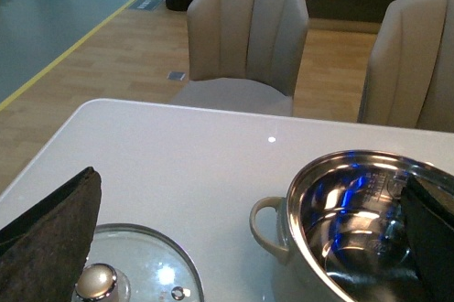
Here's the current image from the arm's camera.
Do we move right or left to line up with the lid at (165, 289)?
left
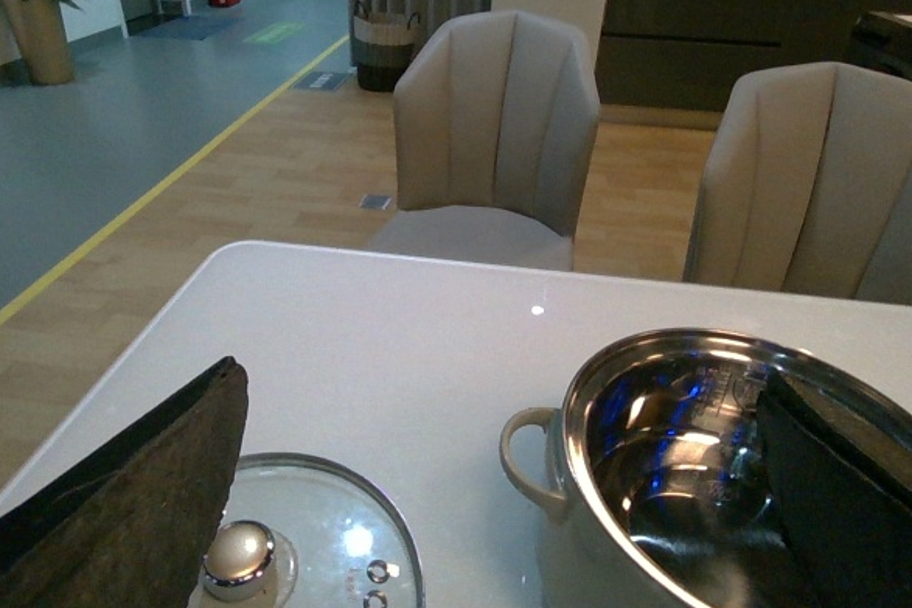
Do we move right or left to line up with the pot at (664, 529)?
right
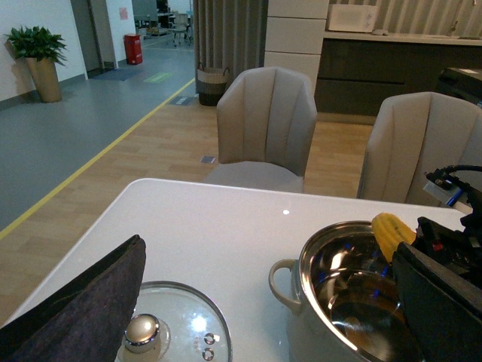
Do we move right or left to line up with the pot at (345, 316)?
right
